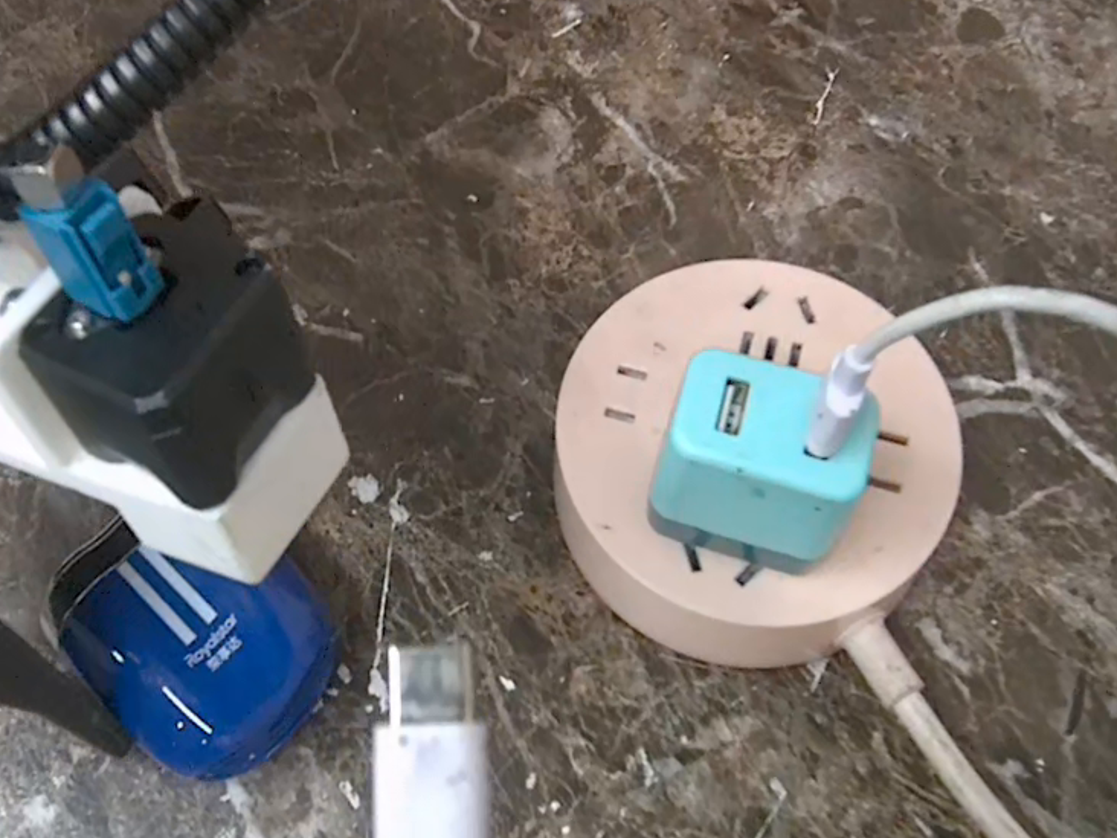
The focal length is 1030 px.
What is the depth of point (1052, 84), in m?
0.340
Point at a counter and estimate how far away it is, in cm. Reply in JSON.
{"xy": [1036, 31], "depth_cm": 35.1}
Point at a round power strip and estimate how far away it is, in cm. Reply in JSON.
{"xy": [626, 536], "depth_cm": 25.3}
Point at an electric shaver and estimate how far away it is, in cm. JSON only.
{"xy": [205, 673], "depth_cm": 24.5}
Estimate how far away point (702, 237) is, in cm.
32.6
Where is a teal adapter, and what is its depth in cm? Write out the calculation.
Position in the image: (757, 460)
Edges: (665, 441), (856, 501)
Size in pixels = sqrt((856 - 665)**2 + (501 - 441)**2) = 200 px
Physical size ~ 3.9 cm
Distance = focal length * physical size / size in pixels = 1030 * 3.9 / 200 = 20.1 cm
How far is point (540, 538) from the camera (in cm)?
28.7
